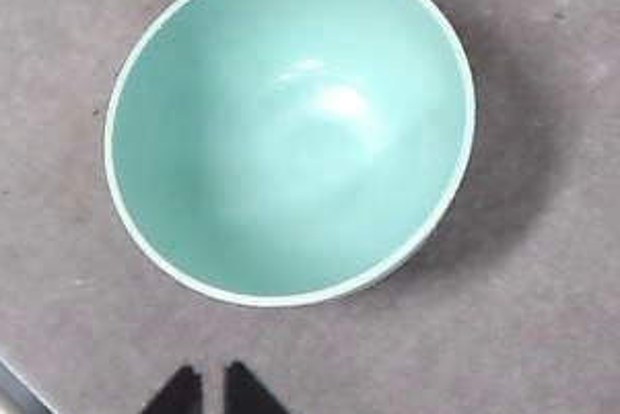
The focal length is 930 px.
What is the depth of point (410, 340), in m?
0.315
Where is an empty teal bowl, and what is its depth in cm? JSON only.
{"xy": [289, 126], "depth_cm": 34.6}
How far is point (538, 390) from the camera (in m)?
0.298
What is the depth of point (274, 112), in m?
0.346
